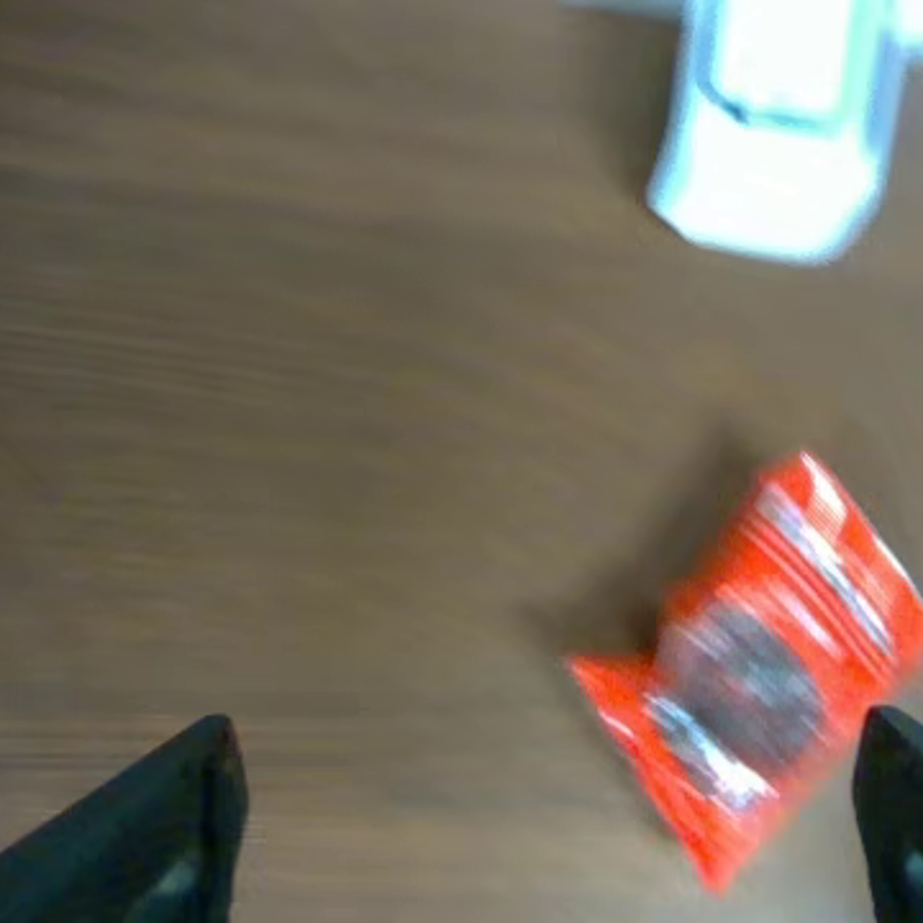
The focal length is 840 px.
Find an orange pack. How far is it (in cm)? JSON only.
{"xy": [796, 639], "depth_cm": 36.7}
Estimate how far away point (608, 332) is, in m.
0.419
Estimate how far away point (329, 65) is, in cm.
42.7
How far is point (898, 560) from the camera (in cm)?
41.8
